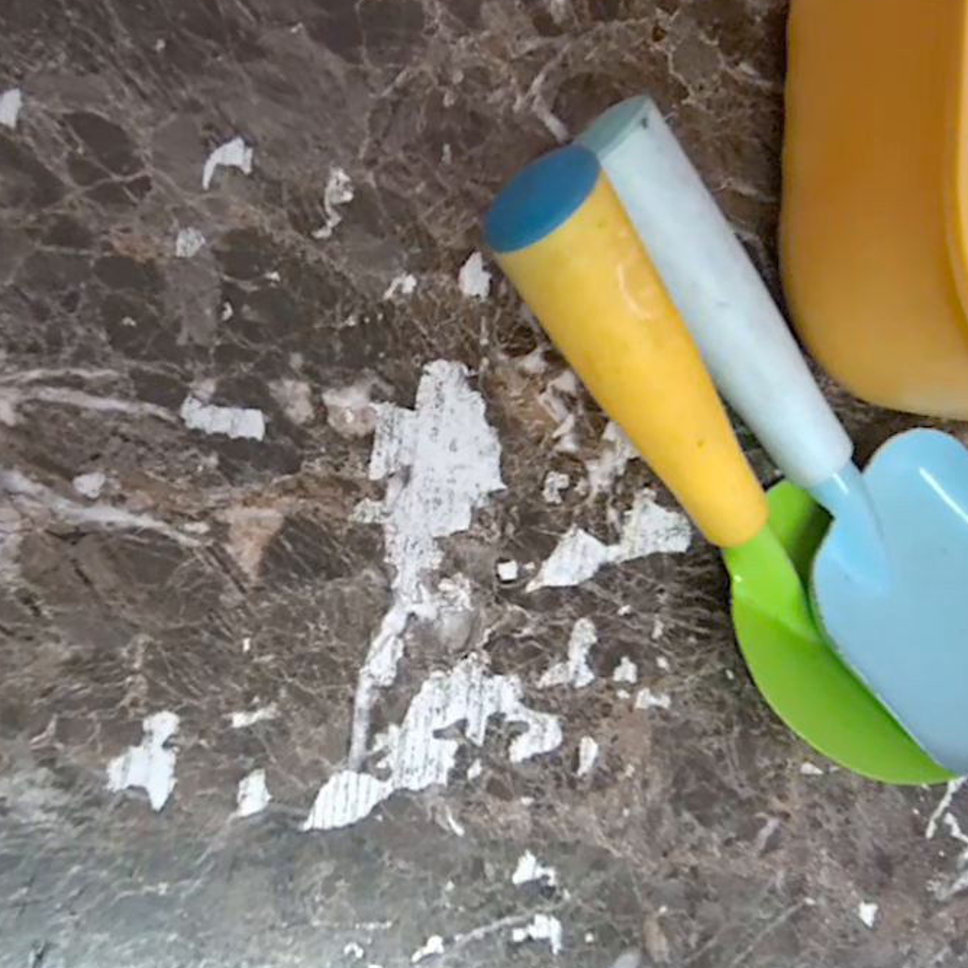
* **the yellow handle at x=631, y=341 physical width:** 2.2 centimeters
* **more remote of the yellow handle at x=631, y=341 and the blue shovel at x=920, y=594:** The blue shovel
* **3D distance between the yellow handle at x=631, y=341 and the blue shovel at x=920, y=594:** 13.2 centimeters
